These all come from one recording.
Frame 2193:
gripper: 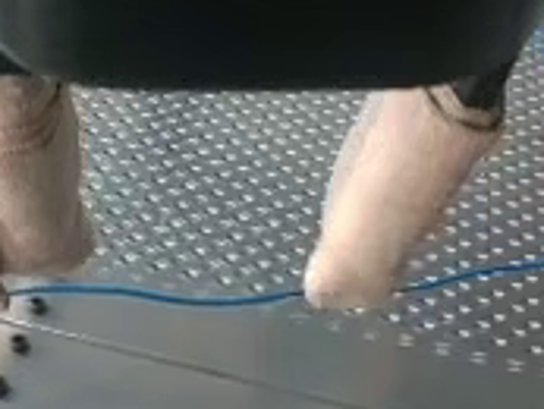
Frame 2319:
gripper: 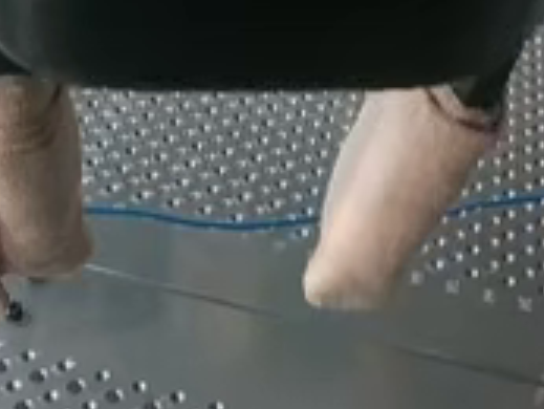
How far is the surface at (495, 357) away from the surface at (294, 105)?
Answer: about 23.5cm
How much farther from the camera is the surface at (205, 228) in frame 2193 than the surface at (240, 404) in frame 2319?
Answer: 13.0cm
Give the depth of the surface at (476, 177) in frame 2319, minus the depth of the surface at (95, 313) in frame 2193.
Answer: 10.1cm
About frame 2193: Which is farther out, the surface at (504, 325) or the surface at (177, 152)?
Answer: the surface at (177, 152)
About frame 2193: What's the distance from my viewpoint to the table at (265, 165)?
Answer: about 66.7cm
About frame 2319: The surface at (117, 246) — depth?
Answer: about 54.8cm
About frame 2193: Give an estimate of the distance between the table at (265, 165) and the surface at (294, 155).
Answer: about 2.5cm
